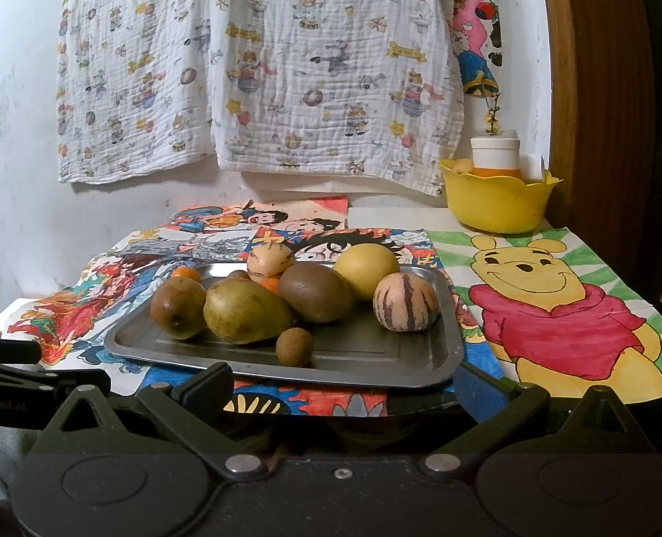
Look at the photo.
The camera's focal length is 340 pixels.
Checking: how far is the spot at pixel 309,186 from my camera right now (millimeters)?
Looks like 652 millimeters.

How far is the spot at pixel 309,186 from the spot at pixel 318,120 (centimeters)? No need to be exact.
Around 13 centimeters, point to point.

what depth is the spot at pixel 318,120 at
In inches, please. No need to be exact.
Somewhere near 23 inches.

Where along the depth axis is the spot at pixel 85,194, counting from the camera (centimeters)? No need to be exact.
I'd estimate 73 centimeters.

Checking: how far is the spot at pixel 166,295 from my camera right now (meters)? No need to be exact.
The camera is 0.25 meters from the spot at pixel 166,295.

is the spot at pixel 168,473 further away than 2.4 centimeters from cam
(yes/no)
yes

